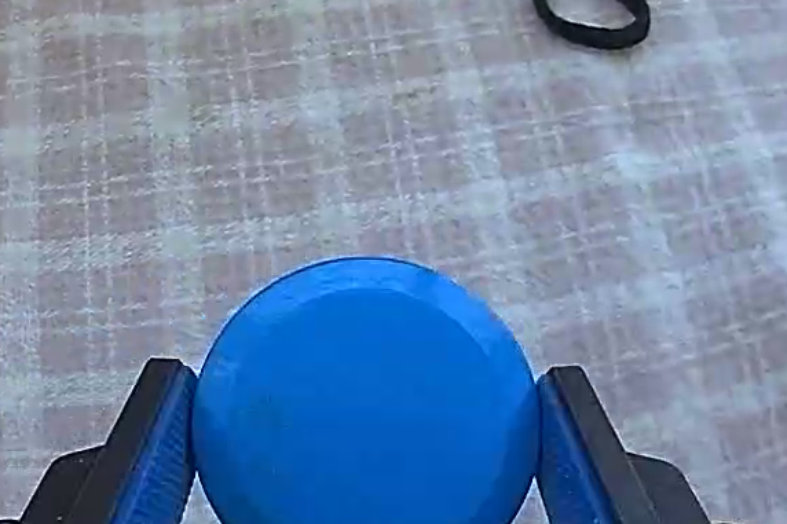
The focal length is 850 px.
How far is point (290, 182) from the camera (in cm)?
25.3
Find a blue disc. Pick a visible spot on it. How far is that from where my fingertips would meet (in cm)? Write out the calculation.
Where the fingertips would meet: at (368, 370), depth: about 13.1 cm
Blue disc: at (362, 413), depth: about 10.8 cm
Forward = object depth - fingertip depth = 10.8 - 13.1 = -2.3 cm
Right of the fingertips: about -0.1 cm
Down from the fingertips: about 0.0 cm
Straight-line distance = sqrt(forward^2 + right^2 + down^2) = sqrt((-2.3)^2 + (-0.1)^2 + 0.0^2) = 2.3 cm
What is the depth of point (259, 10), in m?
0.281
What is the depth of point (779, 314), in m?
0.244
